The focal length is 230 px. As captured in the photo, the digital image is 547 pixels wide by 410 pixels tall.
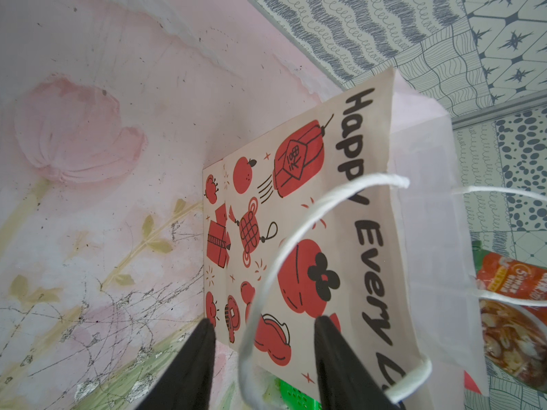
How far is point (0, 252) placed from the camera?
19.1 centimetres

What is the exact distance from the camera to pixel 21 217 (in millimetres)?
201

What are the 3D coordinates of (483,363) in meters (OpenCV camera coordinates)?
(0.161, 0.114, 0.185)

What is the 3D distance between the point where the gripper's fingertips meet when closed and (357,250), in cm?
7.0

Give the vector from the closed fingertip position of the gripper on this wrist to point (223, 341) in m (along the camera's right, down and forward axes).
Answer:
(-0.054, 0.097, 0.168)

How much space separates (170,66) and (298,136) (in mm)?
246

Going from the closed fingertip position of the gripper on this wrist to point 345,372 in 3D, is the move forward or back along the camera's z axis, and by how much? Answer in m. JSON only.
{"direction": "back", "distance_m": 0.028}

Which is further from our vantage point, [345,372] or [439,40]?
[439,40]

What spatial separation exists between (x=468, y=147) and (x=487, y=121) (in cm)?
8.5

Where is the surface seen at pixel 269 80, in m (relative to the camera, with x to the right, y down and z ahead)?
(-0.008, -0.226, 0.443)

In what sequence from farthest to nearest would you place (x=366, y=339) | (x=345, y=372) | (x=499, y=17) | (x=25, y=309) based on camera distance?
(x=499, y=17) > (x=25, y=309) > (x=366, y=339) > (x=345, y=372)

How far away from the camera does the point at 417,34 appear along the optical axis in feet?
1.68

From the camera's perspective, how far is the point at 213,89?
354mm

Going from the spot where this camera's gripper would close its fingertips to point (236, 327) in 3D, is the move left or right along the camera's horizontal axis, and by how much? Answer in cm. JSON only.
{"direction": "left", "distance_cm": 3.5}

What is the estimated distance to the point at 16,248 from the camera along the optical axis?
0.20 metres

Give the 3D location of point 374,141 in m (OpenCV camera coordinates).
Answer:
(0.055, -0.033, 0.129)

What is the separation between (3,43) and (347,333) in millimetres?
373

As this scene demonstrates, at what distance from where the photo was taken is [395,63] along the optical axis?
23.03 inches

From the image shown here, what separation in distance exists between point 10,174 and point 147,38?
0.22 metres

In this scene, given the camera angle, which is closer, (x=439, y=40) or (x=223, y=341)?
(x=223, y=341)

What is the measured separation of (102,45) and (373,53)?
1.843 ft

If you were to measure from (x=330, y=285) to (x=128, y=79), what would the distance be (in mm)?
313

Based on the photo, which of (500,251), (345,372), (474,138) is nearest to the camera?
(345,372)

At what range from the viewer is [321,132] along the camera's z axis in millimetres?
160

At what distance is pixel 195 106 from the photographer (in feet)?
1.08

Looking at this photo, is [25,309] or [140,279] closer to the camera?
[25,309]

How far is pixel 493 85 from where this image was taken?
64.0 cm
